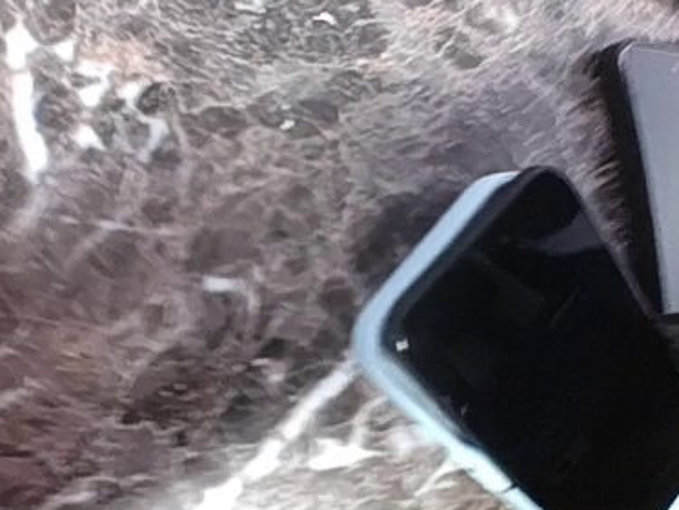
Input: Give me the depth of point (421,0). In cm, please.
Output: The camera sees point (421,0) at a depth of 18.8 cm.
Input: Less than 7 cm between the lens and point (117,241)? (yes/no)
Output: No.
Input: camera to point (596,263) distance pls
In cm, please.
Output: The depth of point (596,263) is 17.4 cm.
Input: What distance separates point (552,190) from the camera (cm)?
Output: Along the camera's viewing axis, point (552,190) is 16.6 cm out.
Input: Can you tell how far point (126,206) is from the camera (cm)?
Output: The camera is separated from point (126,206) by 14.4 cm.
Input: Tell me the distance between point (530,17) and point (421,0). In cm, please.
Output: The real-world distance between point (530,17) and point (421,0) is approximately 5.0 cm.
